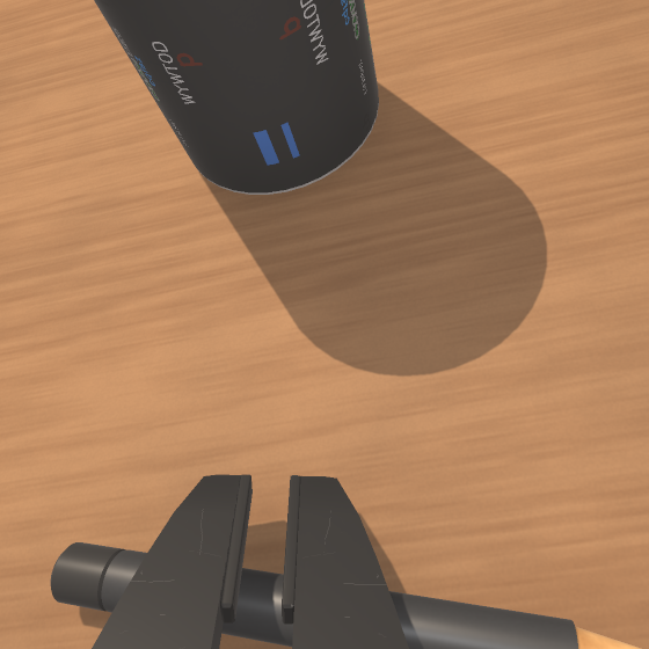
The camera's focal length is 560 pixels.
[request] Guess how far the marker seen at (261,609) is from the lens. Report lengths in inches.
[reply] 4.5 inches.
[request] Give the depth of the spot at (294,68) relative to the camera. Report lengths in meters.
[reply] 0.137 meters.
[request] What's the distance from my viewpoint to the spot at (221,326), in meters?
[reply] 0.161 meters.
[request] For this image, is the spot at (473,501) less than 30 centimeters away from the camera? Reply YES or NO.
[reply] YES.
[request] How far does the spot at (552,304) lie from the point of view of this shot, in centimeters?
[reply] 14.3 centimeters.
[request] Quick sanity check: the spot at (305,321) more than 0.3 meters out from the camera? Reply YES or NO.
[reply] NO.
